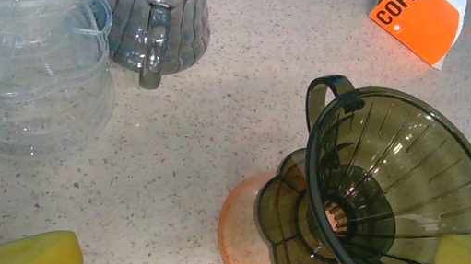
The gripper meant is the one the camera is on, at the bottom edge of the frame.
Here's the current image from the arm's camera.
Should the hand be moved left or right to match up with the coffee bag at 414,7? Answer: Right, as far as I can tell.
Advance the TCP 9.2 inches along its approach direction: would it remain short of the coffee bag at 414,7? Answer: Yes.
